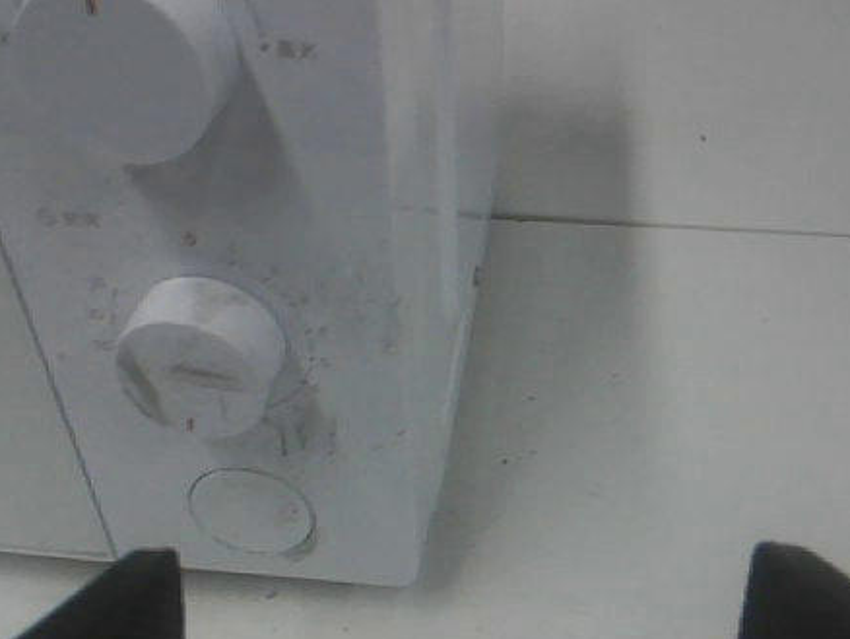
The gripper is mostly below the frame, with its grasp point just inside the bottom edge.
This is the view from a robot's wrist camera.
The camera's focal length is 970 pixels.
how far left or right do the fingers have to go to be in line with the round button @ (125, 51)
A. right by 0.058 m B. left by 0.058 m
B.
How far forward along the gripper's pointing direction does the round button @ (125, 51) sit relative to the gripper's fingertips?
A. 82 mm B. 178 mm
A.
